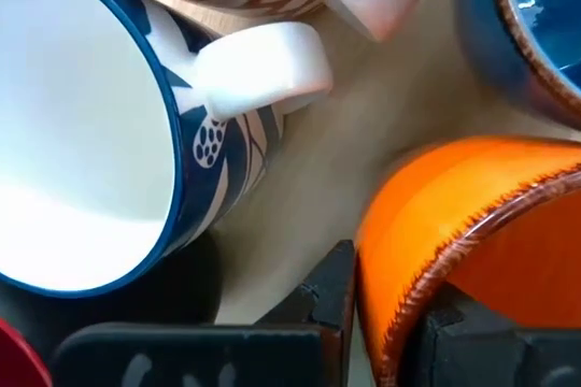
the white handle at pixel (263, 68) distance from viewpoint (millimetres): 75
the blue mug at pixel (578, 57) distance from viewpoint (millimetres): 144
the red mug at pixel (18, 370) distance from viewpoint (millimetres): 100
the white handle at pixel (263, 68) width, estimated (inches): 0.6
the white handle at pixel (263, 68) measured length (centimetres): 2.9
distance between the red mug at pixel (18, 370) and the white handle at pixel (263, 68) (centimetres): 11.1
